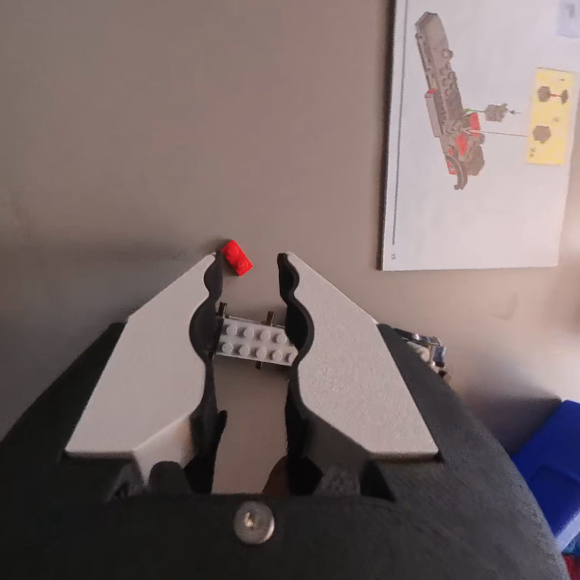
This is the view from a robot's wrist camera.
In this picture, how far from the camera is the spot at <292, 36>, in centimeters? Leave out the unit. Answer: 15.7
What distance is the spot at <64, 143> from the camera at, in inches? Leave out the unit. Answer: 5.1
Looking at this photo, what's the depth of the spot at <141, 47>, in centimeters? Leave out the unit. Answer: 13.5
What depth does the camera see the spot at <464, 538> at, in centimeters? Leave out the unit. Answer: 5.6
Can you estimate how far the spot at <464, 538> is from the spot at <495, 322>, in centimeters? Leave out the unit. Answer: 19.4
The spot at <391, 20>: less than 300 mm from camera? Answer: Yes.
